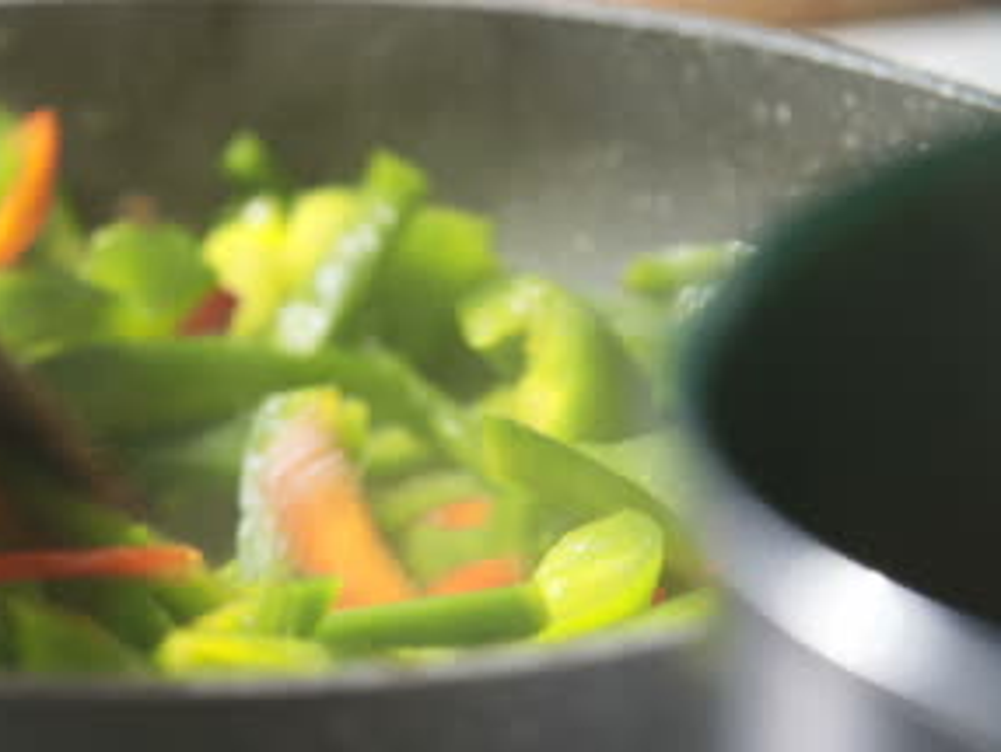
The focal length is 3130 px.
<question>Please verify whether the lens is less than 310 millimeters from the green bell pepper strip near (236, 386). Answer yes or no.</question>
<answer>No.</answer>
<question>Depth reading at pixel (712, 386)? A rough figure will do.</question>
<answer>267 millimeters.</answer>
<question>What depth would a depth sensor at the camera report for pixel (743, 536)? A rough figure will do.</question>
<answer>255 millimeters.</answer>
